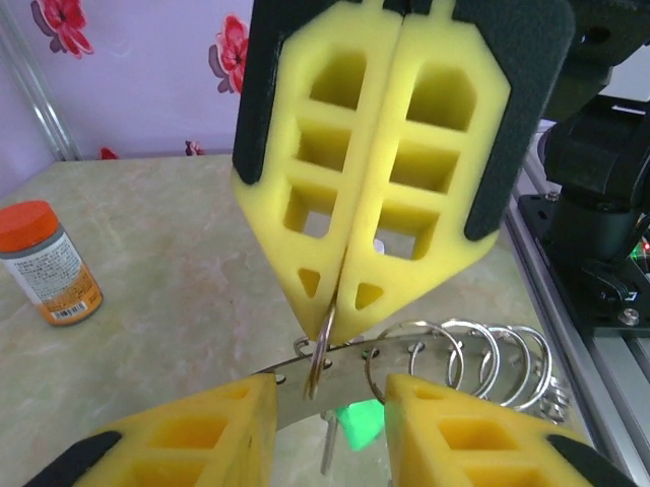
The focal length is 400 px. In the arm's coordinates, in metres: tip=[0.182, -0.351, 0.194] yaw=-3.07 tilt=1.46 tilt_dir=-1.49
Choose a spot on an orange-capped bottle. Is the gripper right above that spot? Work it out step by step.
Orange-capped bottle: pixel (39, 254)
Where the gripper would land: (329, 367)
Gap right in the picture ~ -0.253 m
Gap up in the picture ~ 0.196 m
Picture right, in the arm's axes = (cos(yaw), sin(yaw)) = (cos(-3.07), sin(-3.07)) = (-0.997, -0.072)
Picture up, in the arm's axes = (-sin(yaw), cos(yaw)) = (0.072, -0.997)
Move = gap right * picture right + gap up * picture up = -0.253 * (-0.997, -0.072) + 0.196 * (0.072, -0.997) = (0.266, -0.177) m
Target = tip + move = (0.182, -0.351) + (0.266, -0.177) = (0.448, -0.528) m
Distance to move = sqrt(0.266**2 + (-0.177)**2) = 0.320 m
Lined up (within 0.02 m)? 0.320 >= 0.02, so no
